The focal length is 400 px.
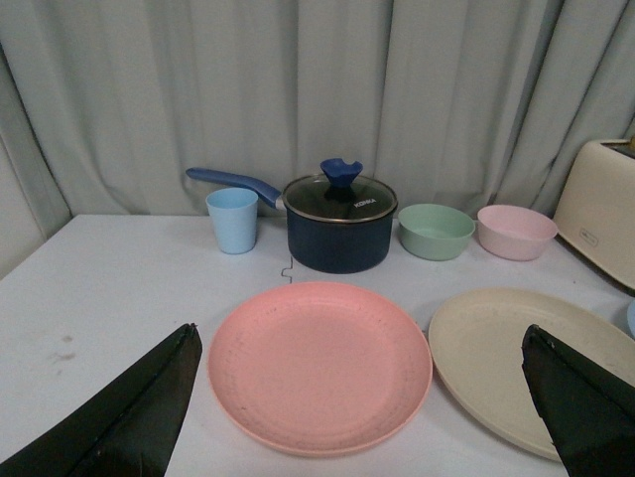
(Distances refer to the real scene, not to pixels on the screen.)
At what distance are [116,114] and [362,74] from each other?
37.6cm

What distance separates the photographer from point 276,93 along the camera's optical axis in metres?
0.583

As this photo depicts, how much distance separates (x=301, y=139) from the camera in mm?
613

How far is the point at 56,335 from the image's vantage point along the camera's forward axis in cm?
46.0

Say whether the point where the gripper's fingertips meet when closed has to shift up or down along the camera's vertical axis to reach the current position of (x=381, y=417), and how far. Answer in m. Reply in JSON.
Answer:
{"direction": "down", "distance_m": 0.140}

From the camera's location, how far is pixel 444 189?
675mm

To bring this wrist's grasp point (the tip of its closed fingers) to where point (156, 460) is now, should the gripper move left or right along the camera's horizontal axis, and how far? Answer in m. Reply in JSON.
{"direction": "left", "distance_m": 0.042}

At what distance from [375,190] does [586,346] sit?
0.330 metres

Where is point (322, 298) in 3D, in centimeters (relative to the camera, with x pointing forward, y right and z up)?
(50.9, 0.7, -6.9)

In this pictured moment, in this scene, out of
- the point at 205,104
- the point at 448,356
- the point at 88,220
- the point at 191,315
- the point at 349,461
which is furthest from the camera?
the point at 88,220

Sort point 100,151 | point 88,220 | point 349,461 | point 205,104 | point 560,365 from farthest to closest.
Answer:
1. point 88,220
2. point 100,151
3. point 205,104
4. point 349,461
5. point 560,365

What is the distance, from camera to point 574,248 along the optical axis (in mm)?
645

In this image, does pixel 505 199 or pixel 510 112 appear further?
pixel 505 199

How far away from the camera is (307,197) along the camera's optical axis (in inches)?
22.41

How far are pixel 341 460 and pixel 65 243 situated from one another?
0.552 metres

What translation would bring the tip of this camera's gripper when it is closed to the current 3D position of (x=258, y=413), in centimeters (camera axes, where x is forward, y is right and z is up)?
(26.9, -6.4, -13.8)

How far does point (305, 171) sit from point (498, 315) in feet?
1.171

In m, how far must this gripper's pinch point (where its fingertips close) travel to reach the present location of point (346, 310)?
0.404

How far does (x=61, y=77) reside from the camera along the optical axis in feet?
1.835

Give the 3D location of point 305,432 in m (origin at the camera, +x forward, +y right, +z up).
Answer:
(0.355, -0.011, -0.169)

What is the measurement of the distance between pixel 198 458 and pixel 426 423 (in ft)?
0.676

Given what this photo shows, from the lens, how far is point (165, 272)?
22.52 inches

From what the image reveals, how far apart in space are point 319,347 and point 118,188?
465 mm

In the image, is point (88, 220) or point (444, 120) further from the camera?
point (88, 220)

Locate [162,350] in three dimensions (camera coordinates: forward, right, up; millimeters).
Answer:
(86, -34, -23)

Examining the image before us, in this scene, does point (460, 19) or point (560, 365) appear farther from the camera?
point (460, 19)

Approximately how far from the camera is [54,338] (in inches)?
17.98
